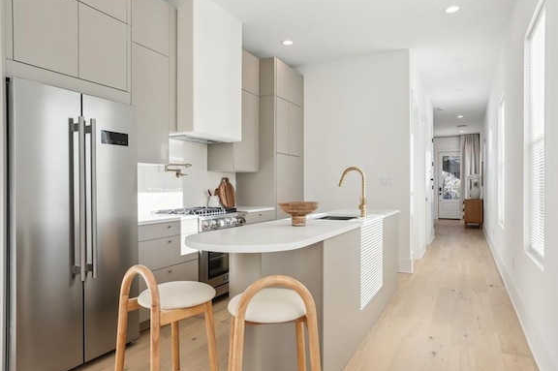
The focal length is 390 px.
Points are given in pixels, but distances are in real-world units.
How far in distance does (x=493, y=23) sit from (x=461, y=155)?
8.81 metres

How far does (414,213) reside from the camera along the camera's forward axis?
5.54 metres

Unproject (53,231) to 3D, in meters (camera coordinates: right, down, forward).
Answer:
(-1.26, 0.26, 2.15)

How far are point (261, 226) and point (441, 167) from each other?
452 inches

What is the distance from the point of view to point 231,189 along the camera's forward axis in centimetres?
464

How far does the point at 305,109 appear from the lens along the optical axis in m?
5.54

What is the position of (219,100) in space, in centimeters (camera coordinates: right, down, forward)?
(-58, -83, 377)

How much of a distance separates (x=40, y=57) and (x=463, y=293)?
4.11m

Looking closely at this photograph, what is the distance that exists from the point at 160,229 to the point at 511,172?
3327mm

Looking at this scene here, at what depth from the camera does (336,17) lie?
12.8 ft

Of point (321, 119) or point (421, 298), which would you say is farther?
point (321, 119)

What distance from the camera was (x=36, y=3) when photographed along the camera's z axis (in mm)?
2154

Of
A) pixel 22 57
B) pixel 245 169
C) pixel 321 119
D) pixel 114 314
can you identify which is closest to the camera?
pixel 22 57

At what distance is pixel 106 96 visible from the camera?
8.48 ft

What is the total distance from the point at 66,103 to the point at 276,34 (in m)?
2.71

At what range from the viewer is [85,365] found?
238 centimetres

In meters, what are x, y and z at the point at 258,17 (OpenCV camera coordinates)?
(-0.21, -1.69, 3.90)

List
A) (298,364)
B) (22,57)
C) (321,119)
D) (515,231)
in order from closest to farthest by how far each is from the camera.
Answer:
(298,364)
(22,57)
(515,231)
(321,119)

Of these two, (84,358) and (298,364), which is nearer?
(298,364)

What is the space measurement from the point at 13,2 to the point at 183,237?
6.40 feet

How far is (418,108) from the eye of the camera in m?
5.92

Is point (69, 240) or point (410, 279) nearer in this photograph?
point (69, 240)

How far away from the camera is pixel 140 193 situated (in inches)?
139
